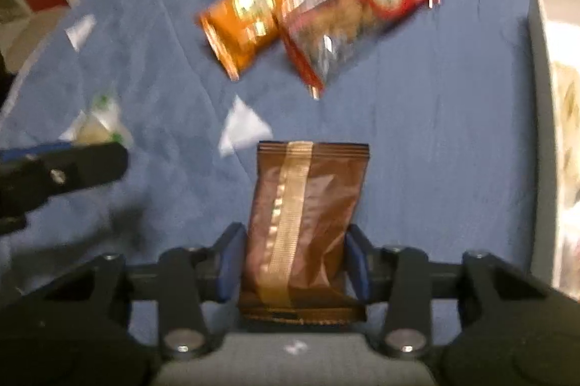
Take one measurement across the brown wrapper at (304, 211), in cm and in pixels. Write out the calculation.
True size: about 6.6 cm
Opposite edges: (301, 323), (306, 142)
Apparent size = sqrt((306 - 301)^2 + (323 - 142)^2) = 181 px
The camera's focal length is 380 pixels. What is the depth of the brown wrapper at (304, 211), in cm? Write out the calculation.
Depth = focal length * true size / apparent size = 380 * 6.6 / 181 = 13.9 cm
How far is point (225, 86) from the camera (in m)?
0.261
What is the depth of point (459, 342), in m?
0.053
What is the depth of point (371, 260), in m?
0.100
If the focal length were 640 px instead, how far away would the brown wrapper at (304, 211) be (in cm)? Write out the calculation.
Depth = focal length * true size / apparent size = 640 * 6.6 / 181 = 23.3 cm
